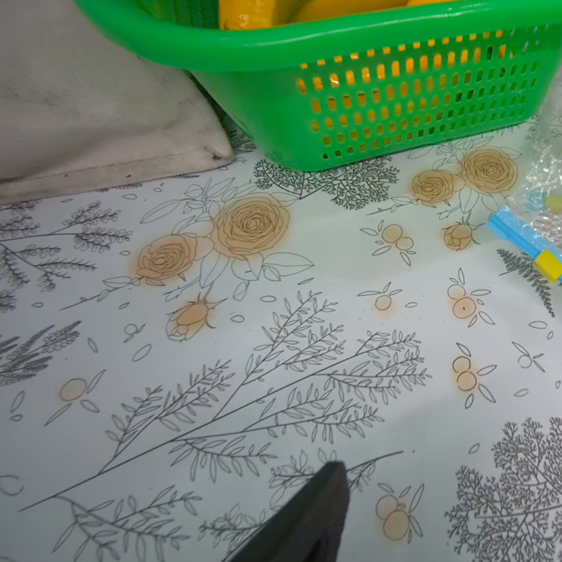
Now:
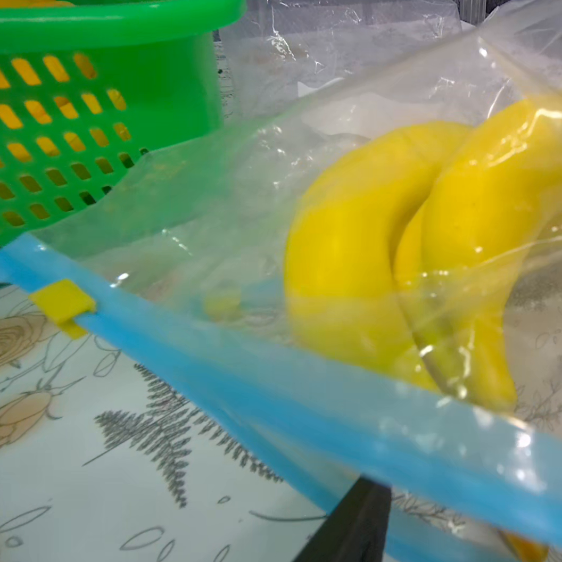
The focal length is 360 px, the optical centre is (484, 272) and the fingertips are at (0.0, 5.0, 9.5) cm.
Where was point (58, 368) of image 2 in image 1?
[468, 212]
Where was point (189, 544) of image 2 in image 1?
[560, 336]
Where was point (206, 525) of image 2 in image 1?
out of view
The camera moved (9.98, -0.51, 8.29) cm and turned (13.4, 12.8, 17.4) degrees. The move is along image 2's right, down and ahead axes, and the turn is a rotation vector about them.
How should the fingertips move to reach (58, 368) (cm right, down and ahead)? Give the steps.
Match in image 1: (468, 212)
Lens distortion: small
Corrected for the turn = (468, 212) rotated by (-13.4, -12.8, -17.4) degrees = (382, 315)
Shift in x = 382 - 58 = 324 px
Pixels from centre = 382 - 484 = -102 px
Depth = (focal length · move right - pixels from centre · move ahead) / shift = (360 · 9.98 - (-102) · 8.29) / 324 = (3592.8 - (-845.58)) / 324 = 4438.38 / 324 = 13.7 cm
Right of the camera ≈ -16.3 cm
Down from the camera ≈ 3.4 cm
From the fingertips = (right, down, depth) - fingertips = (-16.3, 3.4, 13.7) - (0.0, 5.0, 9.5) = (-16.3, -1.6, 4.2) cm
Between the fingers? no
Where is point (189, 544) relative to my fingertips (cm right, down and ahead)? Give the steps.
Match in image 1: (560, 336)
Lens distortion: small
Corrected for the turn = (560, 336) rotated by (-13.4, -12.8, -17.4) degrees = (511, 409)
Shift in x = 511 - 189 = 322 px
Pixels from centre = 511 - 484 = 27 px
Depth = (focal length · move right - pixels from centre · move ahead) / shift = (360 · 9.98 - 27 · 8.29) / 322 = (3592.8 - 223.83) / 322 = 3368.97 / 322 = 10.5 cm
Right of the camera ≈ -8.7 cm
Down from the camera ≈ 7.4 cm
From the fingertips = (right, down, depth) - fingertips = (-8.7, 7.4, 10.5) - (0.0, 5.0, 9.5) = (-8.7, 2.4, 1.0) cm
Between the fingers? no
